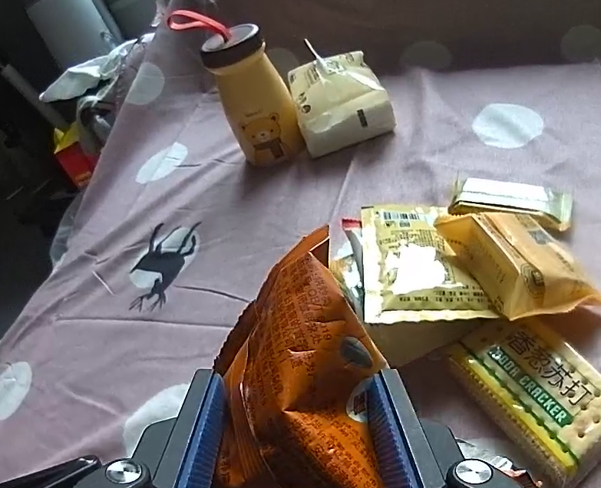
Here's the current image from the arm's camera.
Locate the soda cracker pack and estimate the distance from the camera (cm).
545,397, 21.0 cm
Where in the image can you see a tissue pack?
345,106
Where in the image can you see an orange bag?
307,397
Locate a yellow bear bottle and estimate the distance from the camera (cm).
257,98, 43.5 cm
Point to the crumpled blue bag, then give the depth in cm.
No crumpled blue bag in view, so I can't say.
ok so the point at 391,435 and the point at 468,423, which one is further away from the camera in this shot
Between the point at 391,435 and the point at 468,423, the more distant from the lens is the point at 468,423.
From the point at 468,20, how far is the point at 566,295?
Going straight from the point at 468,20 to the point at 566,295 covers 40.7 cm.
